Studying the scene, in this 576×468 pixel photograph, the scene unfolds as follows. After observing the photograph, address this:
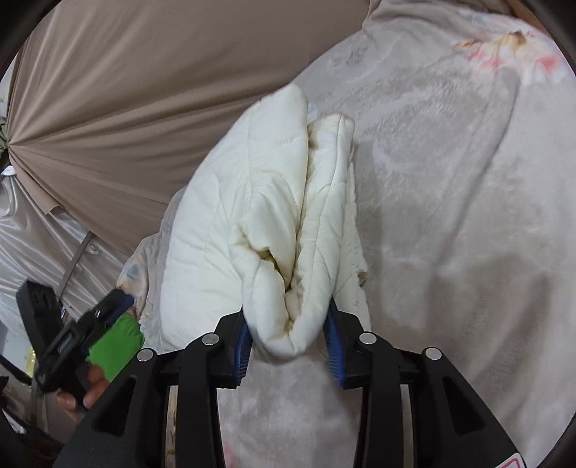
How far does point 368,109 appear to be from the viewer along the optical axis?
26.7 centimetres

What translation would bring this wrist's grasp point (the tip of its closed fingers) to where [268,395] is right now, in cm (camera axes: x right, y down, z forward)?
(-2.0, 10.6, 4.0)

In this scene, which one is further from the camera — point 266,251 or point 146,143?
point 146,143

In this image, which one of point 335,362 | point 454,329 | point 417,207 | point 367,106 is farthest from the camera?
point 367,106

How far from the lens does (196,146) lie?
0.616m

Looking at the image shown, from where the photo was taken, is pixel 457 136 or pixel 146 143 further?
pixel 146 143

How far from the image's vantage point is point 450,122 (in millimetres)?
152

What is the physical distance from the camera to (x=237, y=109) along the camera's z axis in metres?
0.542

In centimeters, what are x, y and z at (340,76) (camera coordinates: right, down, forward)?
(10.2, -33.4, 34.6)

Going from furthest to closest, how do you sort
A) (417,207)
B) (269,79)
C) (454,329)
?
(269,79) → (417,207) → (454,329)

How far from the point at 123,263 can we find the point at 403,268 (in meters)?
1.166

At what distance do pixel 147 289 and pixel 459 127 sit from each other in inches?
42.01

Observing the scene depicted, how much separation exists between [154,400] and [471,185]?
0.707 ft

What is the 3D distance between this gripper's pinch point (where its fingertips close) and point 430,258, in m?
0.103

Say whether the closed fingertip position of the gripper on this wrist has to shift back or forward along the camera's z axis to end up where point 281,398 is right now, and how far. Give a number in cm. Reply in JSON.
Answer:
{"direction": "forward", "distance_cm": 3.1}

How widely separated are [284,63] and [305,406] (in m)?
0.676

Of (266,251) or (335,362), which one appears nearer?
(335,362)

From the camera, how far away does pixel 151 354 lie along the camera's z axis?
0.064 m

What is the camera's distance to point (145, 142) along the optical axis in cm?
54.7

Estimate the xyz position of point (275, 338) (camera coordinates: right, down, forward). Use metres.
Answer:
(-0.006, 0.042, 0.090)

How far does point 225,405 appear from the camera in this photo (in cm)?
19.7

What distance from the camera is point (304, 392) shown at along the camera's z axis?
15.0 centimetres

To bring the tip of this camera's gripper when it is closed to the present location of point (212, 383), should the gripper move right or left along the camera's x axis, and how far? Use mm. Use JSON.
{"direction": "left", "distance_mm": 27}

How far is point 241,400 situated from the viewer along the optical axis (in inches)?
7.39

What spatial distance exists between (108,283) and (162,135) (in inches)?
28.71

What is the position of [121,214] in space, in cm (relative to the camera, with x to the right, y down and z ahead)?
(-75.5, -12.4, 78.2)

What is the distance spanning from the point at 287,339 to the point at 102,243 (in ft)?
3.862
